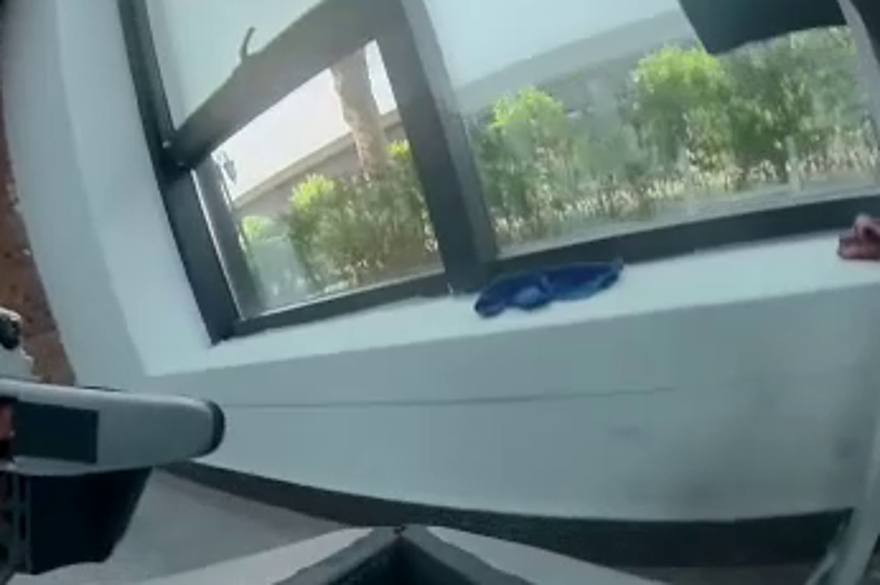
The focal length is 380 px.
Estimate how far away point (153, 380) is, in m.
1.033
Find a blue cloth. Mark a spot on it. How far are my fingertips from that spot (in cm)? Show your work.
Where the fingertips would meet: pixel (379, 513), depth ≈ 10.7 cm
Blue cloth: pixel (525, 291), depth ≈ 53.7 cm
Forward = object depth - fingertip depth = 53.7 - 10.7 = 43.0 cm
Right of the fingertips ≈ 18.3 cm
Down from the fingertips ≈ -11.4 cm
Total distance = √(forward² + right² + down²) = √(43.0² + 18.3² + (-11.4)²) = 48.1 cm
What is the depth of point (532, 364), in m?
0.450
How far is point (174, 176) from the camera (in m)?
1.131
